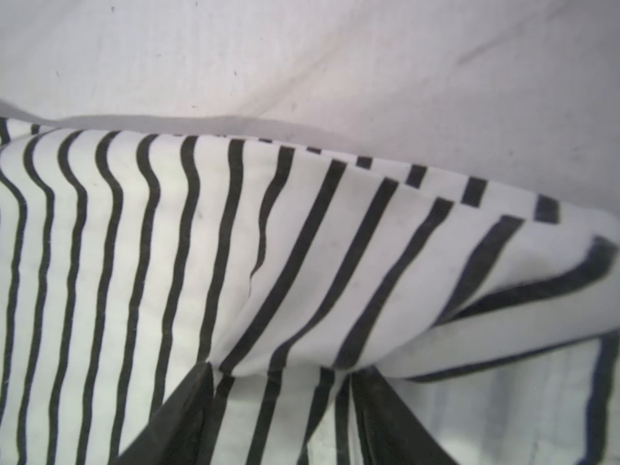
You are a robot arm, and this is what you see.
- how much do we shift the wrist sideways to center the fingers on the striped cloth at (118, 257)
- 0.07 m left, more or less.
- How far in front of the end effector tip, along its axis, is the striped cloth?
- 0.04 m or so.
